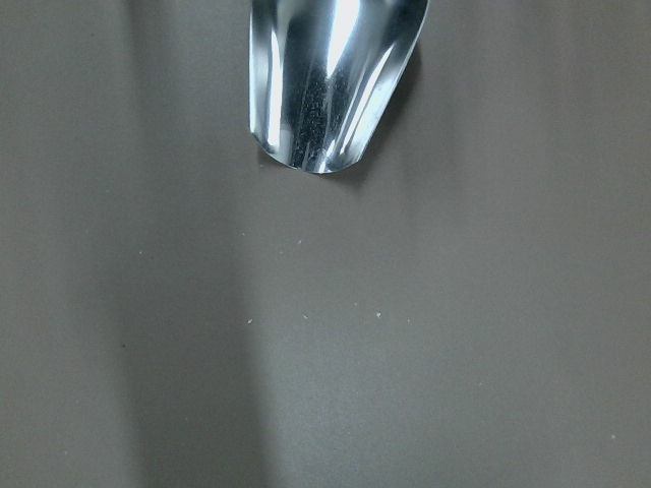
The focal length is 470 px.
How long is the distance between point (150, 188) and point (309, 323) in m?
0.132

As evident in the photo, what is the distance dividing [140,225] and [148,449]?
0.147m

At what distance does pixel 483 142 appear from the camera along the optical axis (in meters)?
0.293

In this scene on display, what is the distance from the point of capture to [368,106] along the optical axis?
27.0 cm

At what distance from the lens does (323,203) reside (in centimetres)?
29.6

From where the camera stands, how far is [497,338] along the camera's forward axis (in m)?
0.302

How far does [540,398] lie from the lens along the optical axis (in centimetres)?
30.5

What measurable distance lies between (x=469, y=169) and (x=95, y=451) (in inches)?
11.90

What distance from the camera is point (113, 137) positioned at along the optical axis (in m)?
0.292

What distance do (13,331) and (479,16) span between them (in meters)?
0.354

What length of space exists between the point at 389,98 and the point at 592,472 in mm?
276

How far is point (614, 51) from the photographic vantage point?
0.950 feet

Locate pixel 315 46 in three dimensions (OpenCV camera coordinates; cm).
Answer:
(-0.6, -11.1, 26.5)

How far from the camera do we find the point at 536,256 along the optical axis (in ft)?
0.979

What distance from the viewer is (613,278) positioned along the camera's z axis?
29.9 centimetres

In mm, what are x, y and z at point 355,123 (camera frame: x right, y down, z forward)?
(17, -69, 272)

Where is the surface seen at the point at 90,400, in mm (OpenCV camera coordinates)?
(-153, 102, 304)

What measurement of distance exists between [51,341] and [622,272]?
36.7 centimetres
